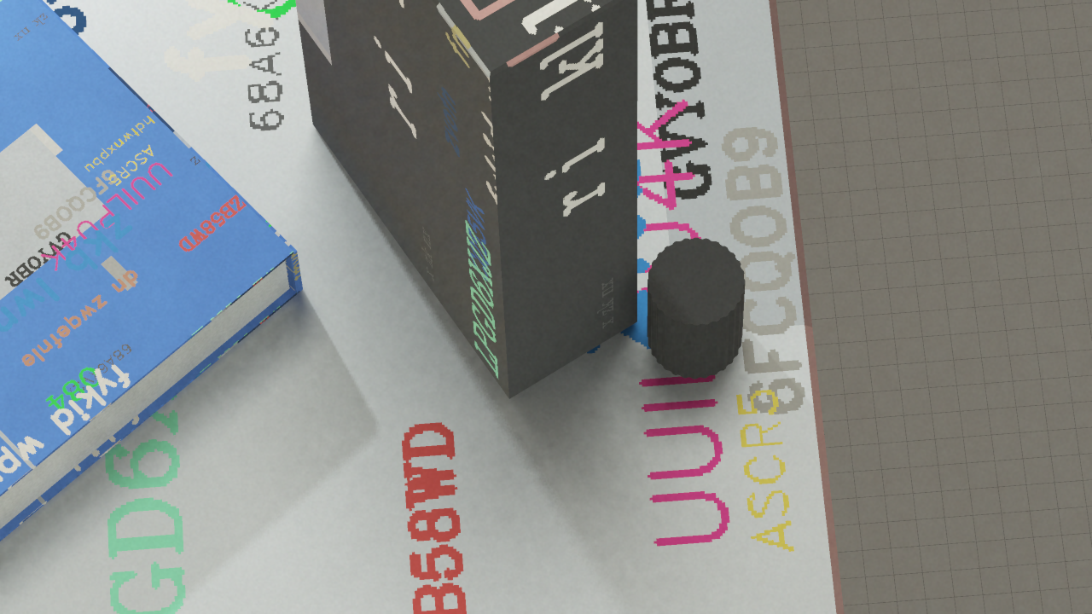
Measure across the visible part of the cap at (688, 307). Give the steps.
Actual size ≈ 2.2 cm
Edge pixels: (647, 307), (743, 307)
Size in pixels = 743 - 647 = 96 px
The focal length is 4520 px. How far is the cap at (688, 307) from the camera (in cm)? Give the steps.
Depth = focal length · actual size / size in pixels = 4520 · 2.2 / 96 = 103.6 cm
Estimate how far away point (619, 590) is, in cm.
106.1
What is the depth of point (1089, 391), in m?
1.929
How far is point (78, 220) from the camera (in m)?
1.080
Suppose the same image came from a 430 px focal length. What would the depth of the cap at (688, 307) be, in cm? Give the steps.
Depth = focal length · actual size / size in pixels = 430 · 2.2 / 96 = 9.9 cm
